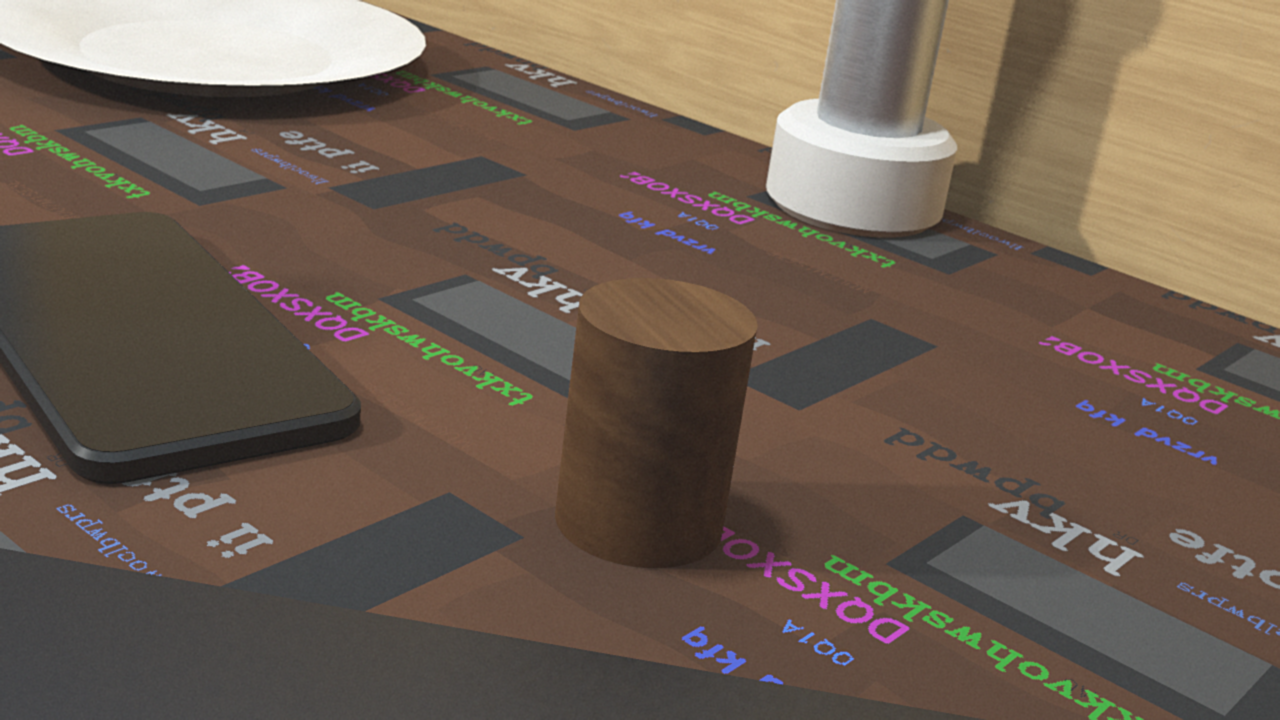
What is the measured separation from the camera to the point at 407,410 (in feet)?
1.306

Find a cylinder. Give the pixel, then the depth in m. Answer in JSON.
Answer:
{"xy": [653, 420], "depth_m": 0.328}

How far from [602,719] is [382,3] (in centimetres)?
64.2

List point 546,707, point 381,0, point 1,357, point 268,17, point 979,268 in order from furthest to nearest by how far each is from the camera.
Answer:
point 381,0 > point 268,17 > point 979,268 > point 1,357 > point 546,707

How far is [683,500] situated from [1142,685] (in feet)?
0.346

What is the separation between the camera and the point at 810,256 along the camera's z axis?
0.540 m

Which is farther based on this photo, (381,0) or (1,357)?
(381,0)

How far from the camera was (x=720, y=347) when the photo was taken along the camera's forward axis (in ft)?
1.068

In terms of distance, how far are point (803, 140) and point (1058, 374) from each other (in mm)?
141

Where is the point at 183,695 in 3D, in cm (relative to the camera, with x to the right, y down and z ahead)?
(-8.0, 5.8, 26.7)

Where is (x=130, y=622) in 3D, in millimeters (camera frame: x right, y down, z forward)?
(-94, 49, 283)

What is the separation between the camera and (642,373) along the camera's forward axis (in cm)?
32.4

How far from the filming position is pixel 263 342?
0.405 metres

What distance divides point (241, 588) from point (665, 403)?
97mm

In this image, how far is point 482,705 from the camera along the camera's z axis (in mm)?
274

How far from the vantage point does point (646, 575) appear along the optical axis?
1.119 feet

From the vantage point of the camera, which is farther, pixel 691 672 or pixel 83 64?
pixel 83 64

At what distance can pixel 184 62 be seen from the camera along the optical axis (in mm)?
649
